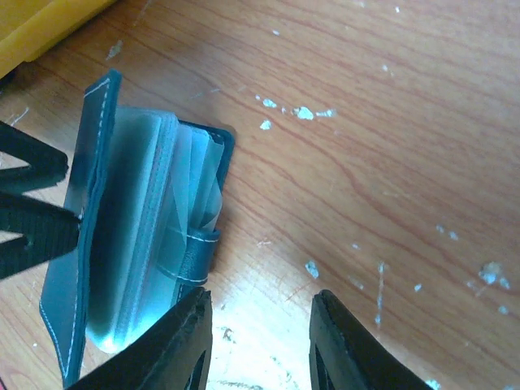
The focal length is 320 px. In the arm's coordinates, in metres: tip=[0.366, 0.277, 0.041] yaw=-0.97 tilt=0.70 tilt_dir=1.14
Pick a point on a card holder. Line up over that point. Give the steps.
Card holder: pixel (149, 172)
Where the gripper would land: (294, 285)
Error right in the image ≈ -0.042 m
Error up in the image ≈ 0.042 m
Image right, in the arm's axes = (cos(yaw), sin(yaw)) = (cos(-0.97), sin(-0.97)) = (0.565, -0.825)
Image up, in the arm's axes = (-sin(yaw), cos(yaw)) = (0.825, 0.565)
Move = error right × image right + error up × image up = -0.042 × (0.565, -0.825) + 0.042 × (0.825, 0.565) = (0.011, 0.058) m
Goal = tip + move = (0.366, 0.277) + (0.011, 0.058) = (0.377, 0.335) m
Distance to move = √(0.011² + 0.058²) = 0.059 m
Lined up already (within 0.02 m)? 0.059 ≥ 0.02, so no
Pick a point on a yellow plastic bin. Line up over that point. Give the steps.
Yellow plastic bin: pixel (33, 24)
Where the gripper would land: (294, 285)
Error right in the image ≈ -0.110 m
Error up in the image ≈ 0.117 m
Image right, in the arm's axes = (cos(yaw), sin(yaw)) = (cos(-0.97), sin(-0.97)) = (0.565, -0.825)
Image up, in the arm's axes = (-sin(yaw), cos(yaw)) = (0.825, 0.565)
Move = error right × image right + error up × image up = -0.110 × (0.565, -0.825) + 0.117 × (0.825, 0.565) = (0.034, 0.157) m
Goal = tip + move = (0.366, 0.277) + (0.034, 0.157) = (0.400, 0.434) m
Distance to move = √(0.034² + 0.157²) = 0.161 m
Lined up already (within 0.02 m)? 0.161 ≥ 0.02, so no
